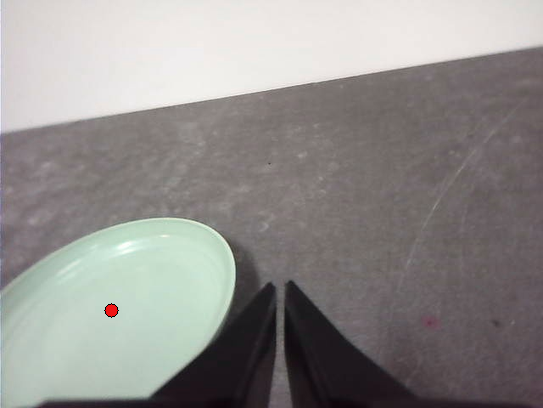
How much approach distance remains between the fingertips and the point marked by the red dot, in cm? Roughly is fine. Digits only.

14

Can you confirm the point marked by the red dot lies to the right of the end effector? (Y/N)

N

